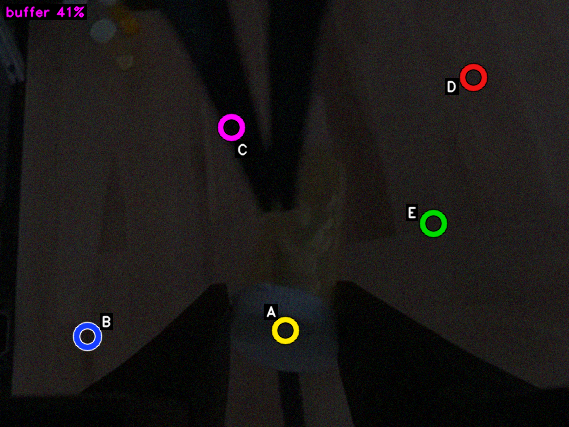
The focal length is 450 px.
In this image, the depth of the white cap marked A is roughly 9.6 centimeters.
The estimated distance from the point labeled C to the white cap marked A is 5.5 centimeters.
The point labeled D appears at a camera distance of 45.6 centimeters.
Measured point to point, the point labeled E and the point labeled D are 15.3 centimeters apart.
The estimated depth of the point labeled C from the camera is 11.9 centimeters.
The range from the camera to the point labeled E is 42.2 centimeters.
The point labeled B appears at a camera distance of 43.6 centimeters.
